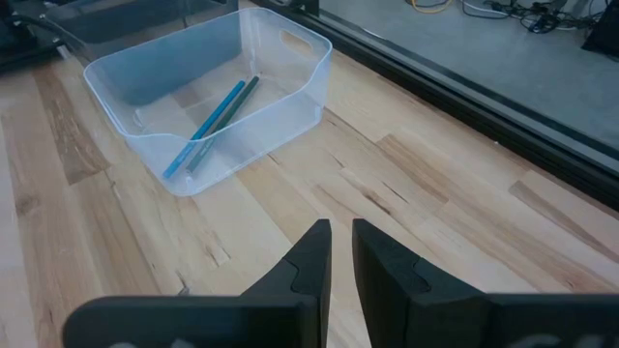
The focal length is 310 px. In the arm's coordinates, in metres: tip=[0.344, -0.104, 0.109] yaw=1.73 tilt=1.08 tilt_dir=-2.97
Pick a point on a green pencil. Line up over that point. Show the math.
Green pencil: at (196, 159)
Where the gripper would land: (329, 332)
Error right in the image ≈ -0.106 m
Error up in the image ≈ 0.121 m
Image right, in the arm's axes = (cos(yaw), sin(yaw)) = (cos(1.73), sin(1.73)) = (-0.159, 0.987)
Image up, in the arm's axes = (-sin(yaw), cos(yaw)) = (-0.987, -0.159)
Move = error right · image right + error up · image up = -0.106 · (-0.159, 0.987) + 0.121 · (-0.987, -0.159) = (-0.103, -0.124) m
Goal = tip + move = (0.344, -0.104) + (-0.103, -0.124) = (0.241, -0.228) m
Distance to move = √((-0.103)² + (-0.124)²) = 0.161 m
Lined up already (within 0.02 m)? 0.161 ≥ 0.02, so no
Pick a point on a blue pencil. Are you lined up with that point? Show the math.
Blue pencil: at (224, 104)
Where the gripper would land: (329, 332)
Error right in the image ≈ -0.110 m
Error up in the image ≈ 0.233 m
Image right, in the arm's axes = (cos(yaw), sin(yaw)) = (cos(1.73), sin(1.73)) = (-0.159, 0.987)
Image up, in the arm's axes = (-sin(yaw), cos(yaw)) = (-0.987, -0.159)
Move = error right · image right + error up · image up = -0.110 · (-0.159, 0.987) + 0.233 · (-0.987, -0.159) = (-0.212, -0.146) m
Goal = tip + move = (0.344, -0.104) + (-0.212, -0.146) = (0.132, -0.250) m
Distance to move = √((-0.212)² + (-0.146)²) = 0.257 m
Lined up (within 0.02 m)? 0.257 ≥ 0.02, so no
